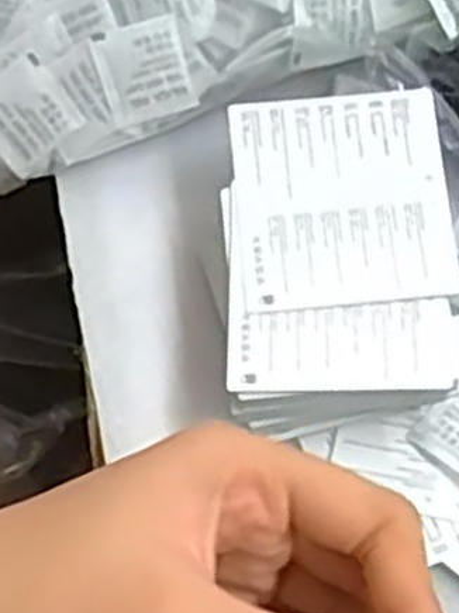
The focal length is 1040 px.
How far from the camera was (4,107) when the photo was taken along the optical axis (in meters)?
0.501

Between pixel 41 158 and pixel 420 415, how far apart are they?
0.702 ft

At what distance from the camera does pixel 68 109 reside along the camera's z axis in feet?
1.634

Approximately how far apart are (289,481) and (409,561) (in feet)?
0.104

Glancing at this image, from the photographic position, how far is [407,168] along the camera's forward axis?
464mm

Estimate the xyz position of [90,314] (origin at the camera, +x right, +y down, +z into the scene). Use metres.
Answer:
(-0.064, 0.005, 0.488)

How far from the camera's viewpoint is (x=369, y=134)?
47.2 cm

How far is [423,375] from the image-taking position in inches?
16.33

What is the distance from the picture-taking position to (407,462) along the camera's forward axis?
0.434 m

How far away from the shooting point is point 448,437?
0.434 m

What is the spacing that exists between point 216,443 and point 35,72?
1.030ft

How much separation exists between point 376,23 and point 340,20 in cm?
1.7

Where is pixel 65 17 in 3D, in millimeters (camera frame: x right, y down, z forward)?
(-73, -129, 497)

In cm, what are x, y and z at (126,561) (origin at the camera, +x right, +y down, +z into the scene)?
(-2.1, 5.1, 20.4)

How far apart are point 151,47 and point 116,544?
32.9cm

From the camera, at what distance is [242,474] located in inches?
8.81

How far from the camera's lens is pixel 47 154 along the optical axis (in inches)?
19.85

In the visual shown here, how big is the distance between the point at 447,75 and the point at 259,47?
8.6cm
